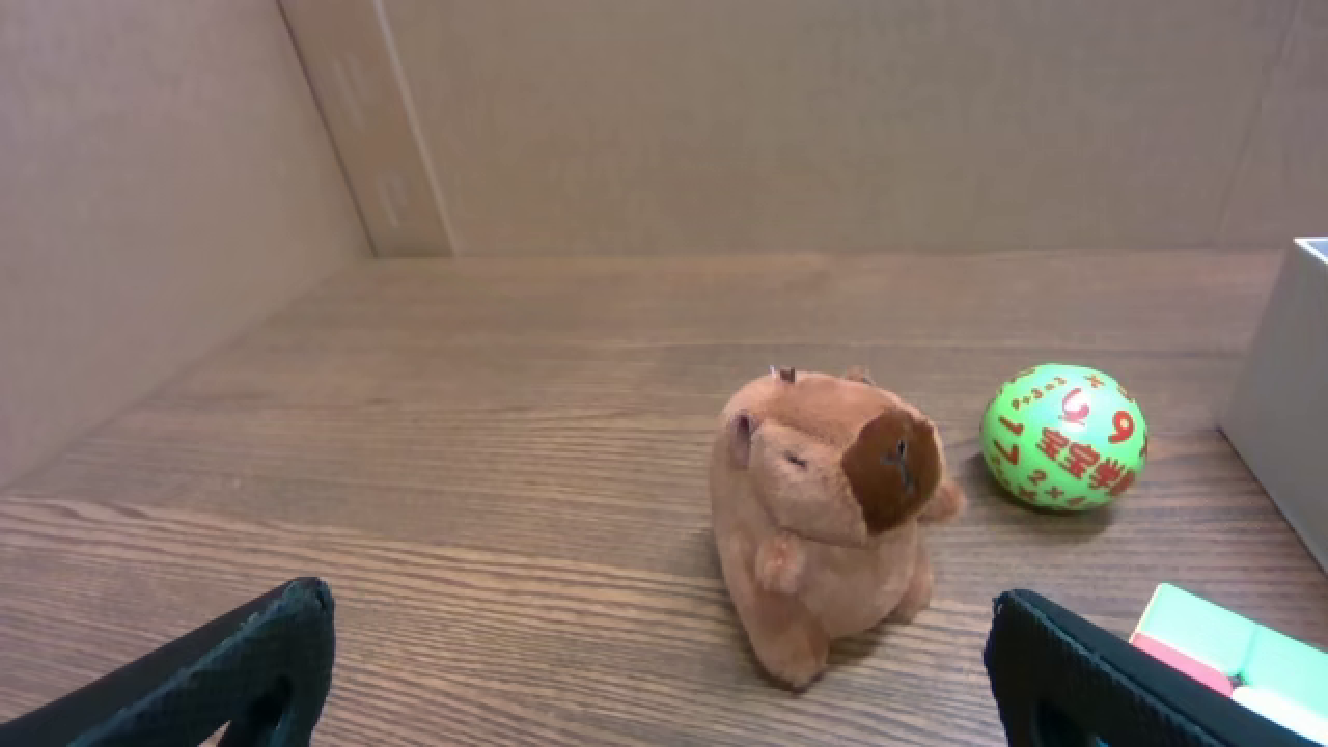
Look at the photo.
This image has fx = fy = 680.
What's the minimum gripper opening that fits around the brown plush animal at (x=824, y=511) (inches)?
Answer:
3.5
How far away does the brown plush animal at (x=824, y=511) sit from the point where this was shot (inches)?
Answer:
8.4
